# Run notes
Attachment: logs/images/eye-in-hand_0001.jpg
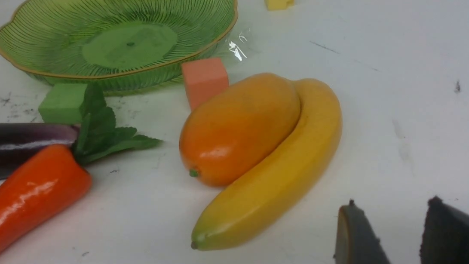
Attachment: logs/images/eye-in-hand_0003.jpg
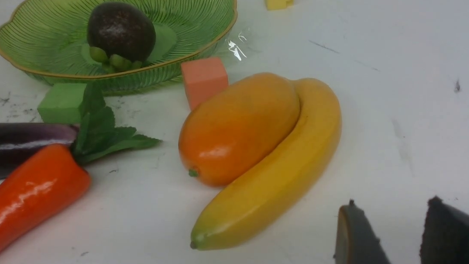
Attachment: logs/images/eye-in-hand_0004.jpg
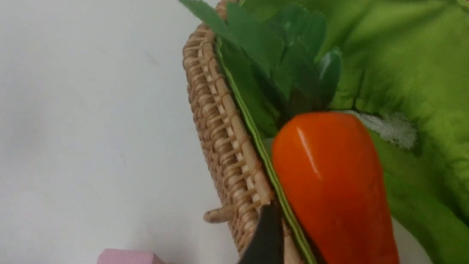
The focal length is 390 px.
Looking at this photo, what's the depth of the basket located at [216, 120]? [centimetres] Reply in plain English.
Roughly 17.8cm.

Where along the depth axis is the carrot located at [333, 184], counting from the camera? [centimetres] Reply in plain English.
It's 13.5cm away.

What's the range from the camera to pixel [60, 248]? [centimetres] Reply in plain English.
Its depth is about 27.7cm.

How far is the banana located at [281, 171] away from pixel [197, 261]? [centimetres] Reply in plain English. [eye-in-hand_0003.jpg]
~7.5cm

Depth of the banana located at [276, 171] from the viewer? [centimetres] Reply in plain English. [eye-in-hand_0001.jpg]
About 24.3cm from the camera.

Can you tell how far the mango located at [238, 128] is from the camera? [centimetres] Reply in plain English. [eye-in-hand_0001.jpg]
Looks like 25.0cm.

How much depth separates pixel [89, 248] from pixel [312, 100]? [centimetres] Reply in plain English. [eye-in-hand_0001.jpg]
It's 4.1cm deeper.

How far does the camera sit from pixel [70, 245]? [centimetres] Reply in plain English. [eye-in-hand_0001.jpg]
Close to 25.1cm.

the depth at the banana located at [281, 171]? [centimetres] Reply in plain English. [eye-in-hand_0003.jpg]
Close to 24.3cm.

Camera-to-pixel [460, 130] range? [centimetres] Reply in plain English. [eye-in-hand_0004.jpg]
About 23.1cm from the camera.

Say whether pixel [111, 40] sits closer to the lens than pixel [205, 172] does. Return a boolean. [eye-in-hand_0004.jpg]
false

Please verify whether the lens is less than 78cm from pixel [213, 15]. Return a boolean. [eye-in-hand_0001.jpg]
true

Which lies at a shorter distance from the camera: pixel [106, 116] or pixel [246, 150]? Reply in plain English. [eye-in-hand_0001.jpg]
Pixel [246, 150] is closer to the camera.

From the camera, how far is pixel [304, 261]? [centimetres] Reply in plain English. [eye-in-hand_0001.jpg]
About 23.2cm from the camera.

